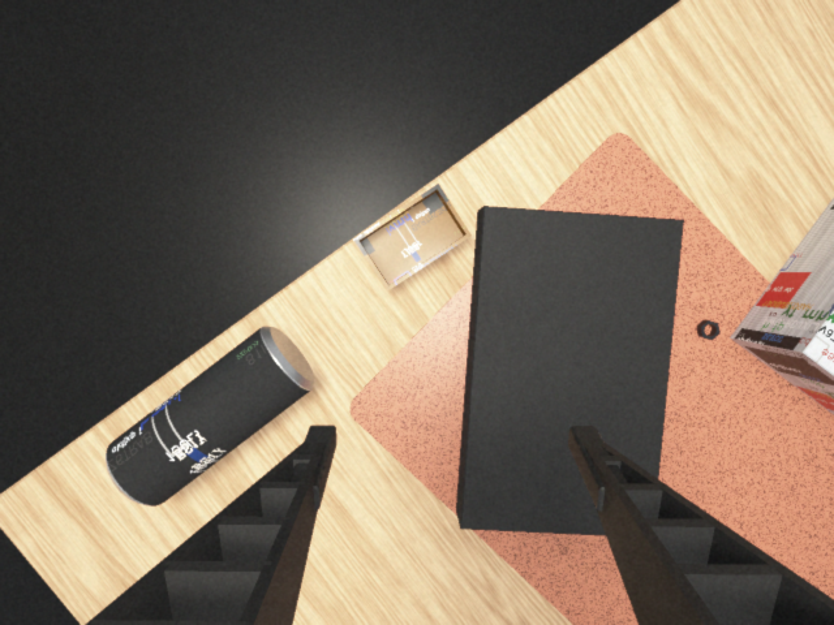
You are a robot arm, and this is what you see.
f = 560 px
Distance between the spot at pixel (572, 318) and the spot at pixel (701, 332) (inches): 4
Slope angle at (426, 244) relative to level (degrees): 0
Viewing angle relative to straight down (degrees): 5
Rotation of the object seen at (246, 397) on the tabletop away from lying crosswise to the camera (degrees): 37
